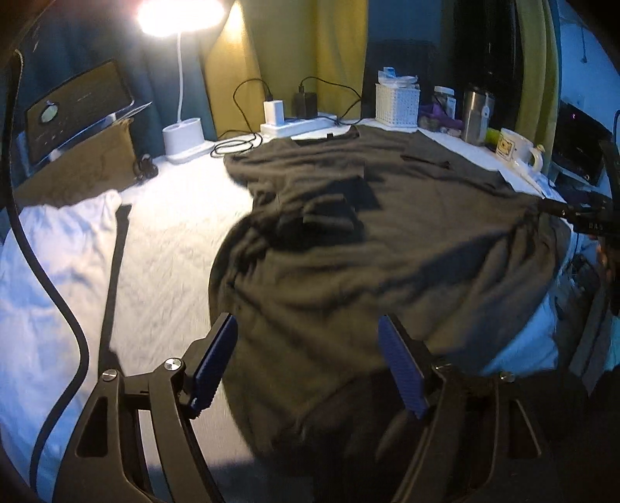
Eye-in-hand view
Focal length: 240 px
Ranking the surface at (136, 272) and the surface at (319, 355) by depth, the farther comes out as the surface at (136, 272).
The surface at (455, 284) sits 182 millimeters from the camera.
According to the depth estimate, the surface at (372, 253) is 214 millimeters from the camera.
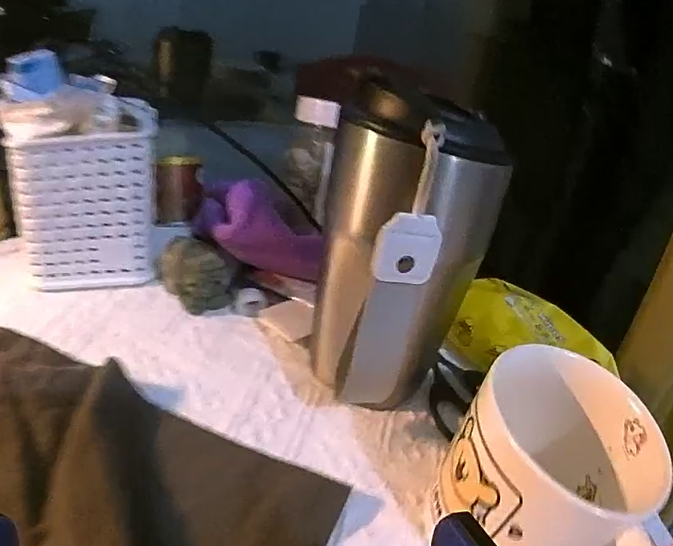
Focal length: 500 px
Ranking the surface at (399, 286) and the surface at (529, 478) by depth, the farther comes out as the surface at (399, 286).
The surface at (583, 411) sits 219 millimeters from the camera.
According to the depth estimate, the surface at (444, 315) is 246 millimeters from the camera.
